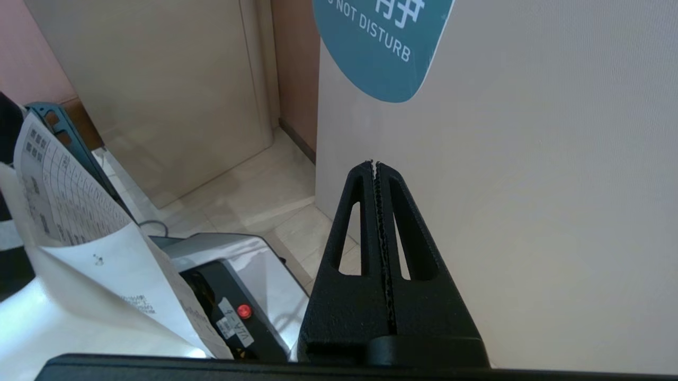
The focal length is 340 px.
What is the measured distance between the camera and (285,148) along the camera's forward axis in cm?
108.1

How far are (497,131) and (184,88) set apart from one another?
0.680 metres

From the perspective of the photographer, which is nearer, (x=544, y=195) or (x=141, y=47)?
(x=544, y=195)

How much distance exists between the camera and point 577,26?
0.894ft

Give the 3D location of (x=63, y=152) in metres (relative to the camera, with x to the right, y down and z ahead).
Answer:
(-0.197, -0.028, 0.242)

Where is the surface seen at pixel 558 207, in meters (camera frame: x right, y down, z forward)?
(0.250, 0.018, 0.389)

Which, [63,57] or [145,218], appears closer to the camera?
[63,57]

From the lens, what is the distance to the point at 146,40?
65.6 cm

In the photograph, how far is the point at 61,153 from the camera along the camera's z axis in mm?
239

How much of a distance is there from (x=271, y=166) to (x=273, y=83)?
24.6cm

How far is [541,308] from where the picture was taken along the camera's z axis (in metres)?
0.525

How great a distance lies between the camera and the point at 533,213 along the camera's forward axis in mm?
424

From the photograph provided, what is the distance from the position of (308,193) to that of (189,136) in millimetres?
351

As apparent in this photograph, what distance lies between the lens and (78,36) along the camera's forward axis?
1.905 feet

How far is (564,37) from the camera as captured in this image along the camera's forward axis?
28.4 cm

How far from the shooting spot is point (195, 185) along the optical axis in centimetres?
101.0

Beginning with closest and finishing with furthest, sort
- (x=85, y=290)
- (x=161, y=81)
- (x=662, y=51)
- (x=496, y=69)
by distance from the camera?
(x=85, y=290) → (x=662, y=51) → (x=496, y=69) → (x=161, y=81)

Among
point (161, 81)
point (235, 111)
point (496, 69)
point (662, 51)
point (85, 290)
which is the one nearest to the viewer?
point (85, 290)

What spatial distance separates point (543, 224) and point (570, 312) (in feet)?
0.528

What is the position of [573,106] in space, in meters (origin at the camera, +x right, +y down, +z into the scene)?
(0.214, -0.078, 0.311)

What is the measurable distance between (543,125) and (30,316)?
411mm

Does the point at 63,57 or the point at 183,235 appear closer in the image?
the point at 63,57

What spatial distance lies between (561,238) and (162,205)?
956 mm
